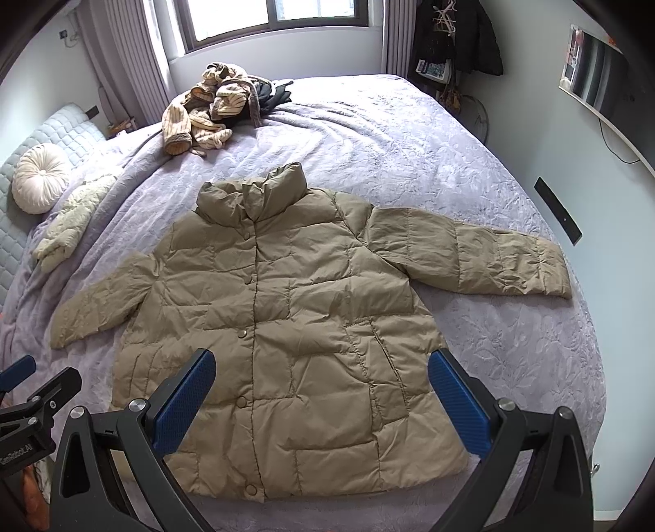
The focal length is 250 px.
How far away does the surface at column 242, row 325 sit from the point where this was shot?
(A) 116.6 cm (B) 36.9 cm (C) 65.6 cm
B
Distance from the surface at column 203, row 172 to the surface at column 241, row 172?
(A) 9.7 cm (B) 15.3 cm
B
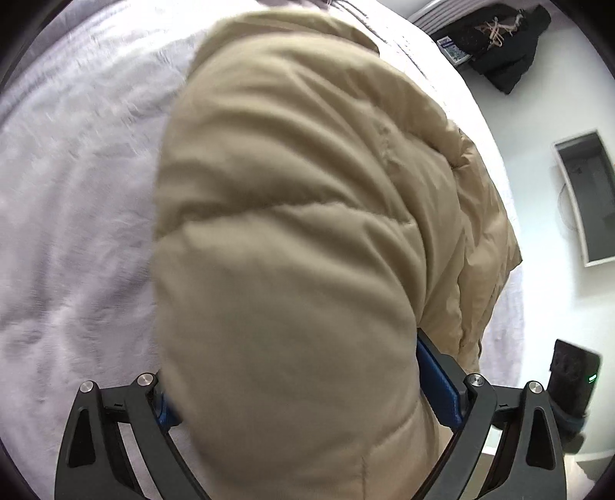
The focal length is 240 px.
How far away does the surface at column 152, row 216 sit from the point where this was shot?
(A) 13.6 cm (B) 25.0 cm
A
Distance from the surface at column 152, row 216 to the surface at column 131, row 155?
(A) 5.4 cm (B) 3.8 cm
A
